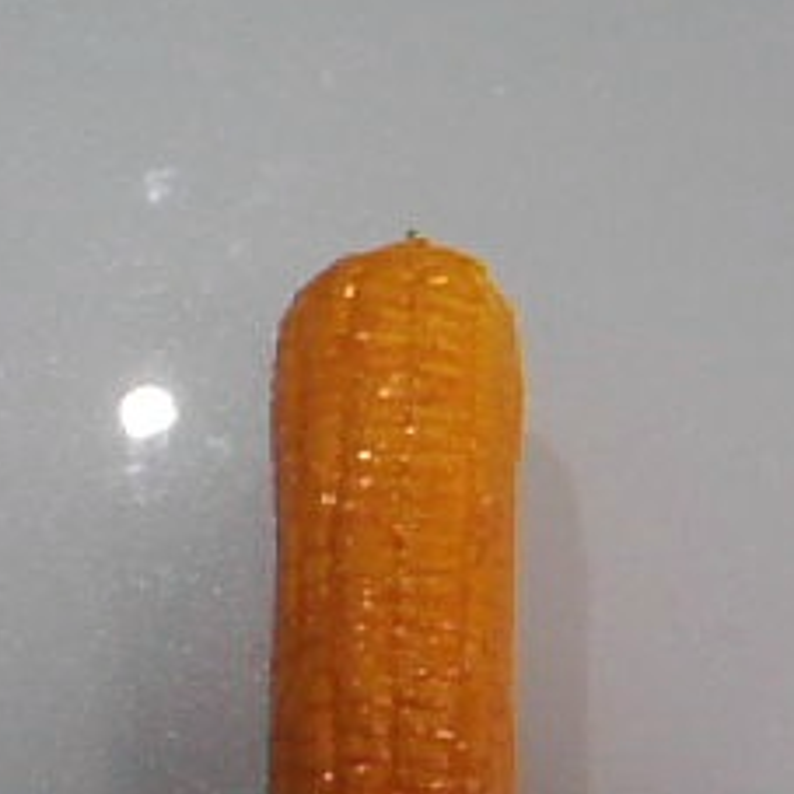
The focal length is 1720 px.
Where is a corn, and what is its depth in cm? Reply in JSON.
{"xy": [397, 351], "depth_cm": 28.8}
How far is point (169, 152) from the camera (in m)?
0.370
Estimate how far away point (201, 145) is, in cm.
37.1
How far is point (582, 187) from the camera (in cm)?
35.7
